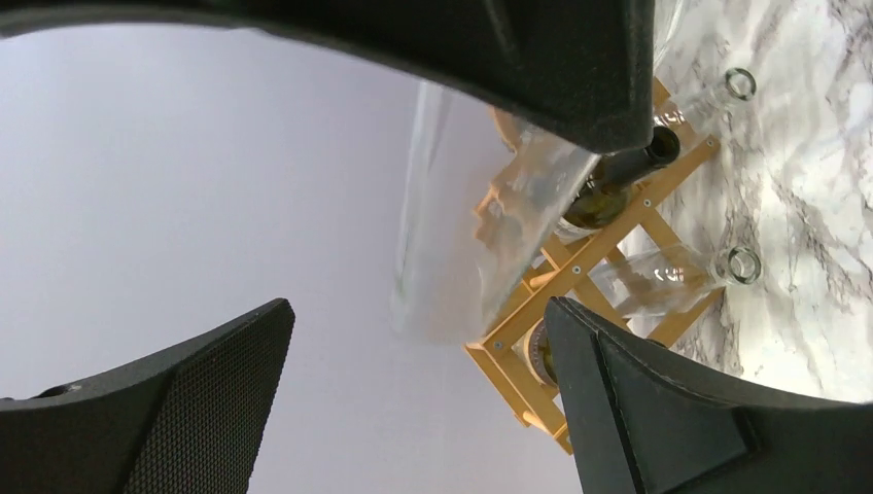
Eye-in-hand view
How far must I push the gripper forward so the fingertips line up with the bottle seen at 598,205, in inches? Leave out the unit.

8.1

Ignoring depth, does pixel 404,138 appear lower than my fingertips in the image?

no

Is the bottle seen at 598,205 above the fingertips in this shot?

yes

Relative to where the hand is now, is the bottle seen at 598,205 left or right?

right

